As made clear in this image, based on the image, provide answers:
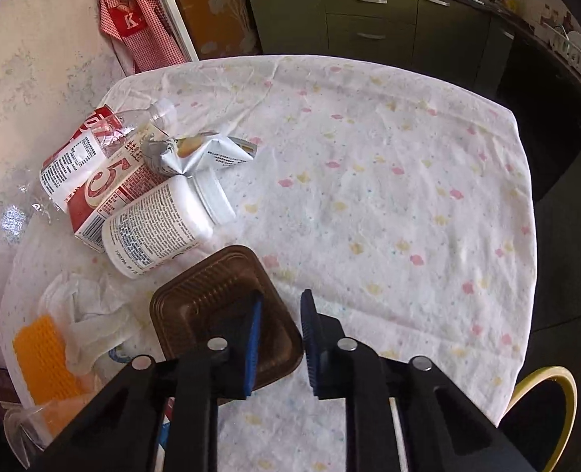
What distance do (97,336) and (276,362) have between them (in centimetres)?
12.6

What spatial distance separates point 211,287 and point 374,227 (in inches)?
4.22

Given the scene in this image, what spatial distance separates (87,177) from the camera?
0.16m

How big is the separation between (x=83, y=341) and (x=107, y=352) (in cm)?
2.1

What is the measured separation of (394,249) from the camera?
143 millimetres

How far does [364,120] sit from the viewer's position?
192 mm

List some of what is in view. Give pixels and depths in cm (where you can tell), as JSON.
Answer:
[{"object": "white pill bottle", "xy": [159, 226], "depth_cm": 12.5}, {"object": "yellow-rimmed bin", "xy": [542, 415]}, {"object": "brown plastic tray", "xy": [203, 291], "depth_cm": 13.7}, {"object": "cloth-covered bench", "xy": [382, 176], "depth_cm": 16.7}]

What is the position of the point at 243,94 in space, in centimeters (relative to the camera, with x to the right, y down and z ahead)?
(-5.0, -15.6, 23.3)

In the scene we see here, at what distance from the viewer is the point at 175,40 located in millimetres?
624

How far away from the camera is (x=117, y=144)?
6.87 inches

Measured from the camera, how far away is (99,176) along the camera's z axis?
6.48 inches

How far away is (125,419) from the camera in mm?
39

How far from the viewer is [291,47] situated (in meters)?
1.11

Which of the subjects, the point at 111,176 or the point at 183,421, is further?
the point at 111,176

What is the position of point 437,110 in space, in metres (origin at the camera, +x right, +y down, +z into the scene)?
(0.138, -0.117, 0.178)

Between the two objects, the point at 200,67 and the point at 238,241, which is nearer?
the point at 238,241

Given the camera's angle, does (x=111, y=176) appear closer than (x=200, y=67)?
Yes

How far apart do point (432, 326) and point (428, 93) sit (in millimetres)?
205
